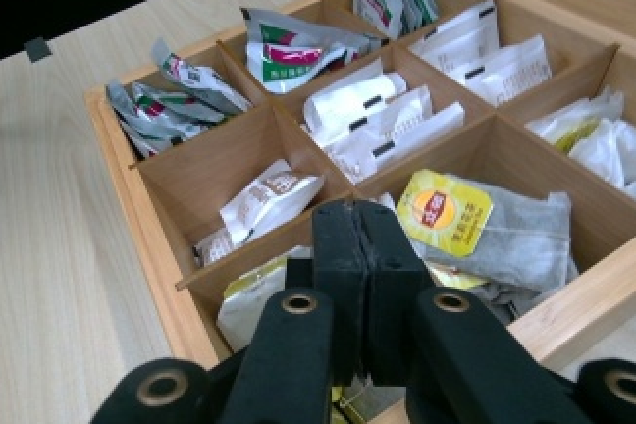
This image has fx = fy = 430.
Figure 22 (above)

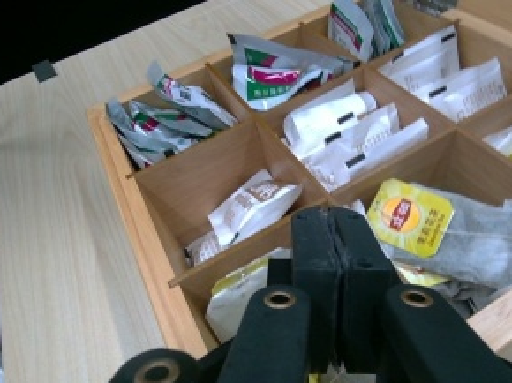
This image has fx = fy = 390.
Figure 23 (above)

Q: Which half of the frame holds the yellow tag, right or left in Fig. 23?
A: right
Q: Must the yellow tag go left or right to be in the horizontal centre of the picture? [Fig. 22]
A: left
